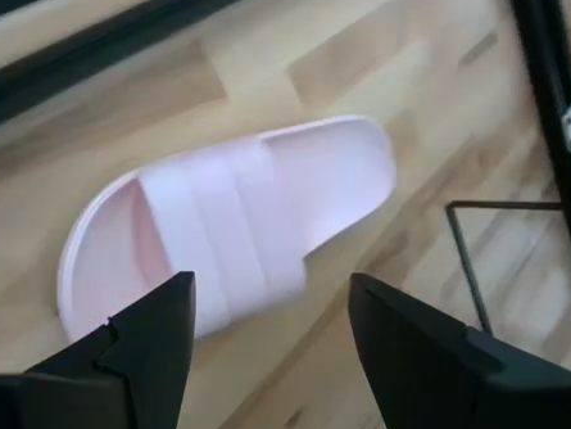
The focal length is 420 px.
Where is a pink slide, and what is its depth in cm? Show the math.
Location: (222, 213)
Edges: (205, 149), (247, 314)
Size in pixels = sqrt((247 - 205)^2 + (314 - 149)^2) = 170 px
Physical size: about 9.3 cm
Depth = focal length * physical size / size in pixels = 420 * 9.3 / 170 = 23.0 cm
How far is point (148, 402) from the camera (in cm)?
6.6
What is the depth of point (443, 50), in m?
0.404
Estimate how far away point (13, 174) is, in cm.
21.1
